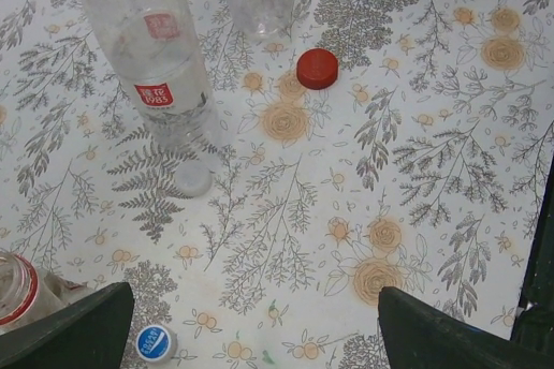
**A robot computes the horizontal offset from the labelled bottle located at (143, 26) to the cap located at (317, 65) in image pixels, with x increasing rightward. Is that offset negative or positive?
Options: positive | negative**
positive

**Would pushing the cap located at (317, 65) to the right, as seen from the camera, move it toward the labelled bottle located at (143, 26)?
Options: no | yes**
no

